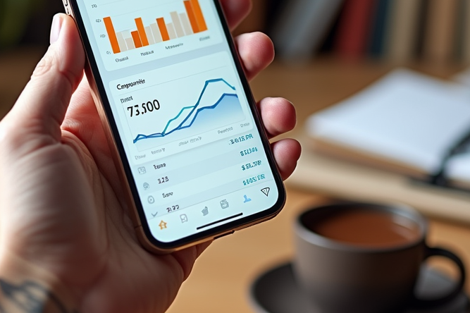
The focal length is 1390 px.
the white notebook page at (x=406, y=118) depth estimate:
1.34 m
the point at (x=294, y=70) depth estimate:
1.73 m
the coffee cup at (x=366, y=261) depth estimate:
1.02 m
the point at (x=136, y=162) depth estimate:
1.00 m
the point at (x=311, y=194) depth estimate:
1.31 m
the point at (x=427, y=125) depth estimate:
1.33 m
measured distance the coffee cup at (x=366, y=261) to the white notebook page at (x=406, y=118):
0.34 m
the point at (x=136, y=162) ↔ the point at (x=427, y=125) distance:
0.42 m
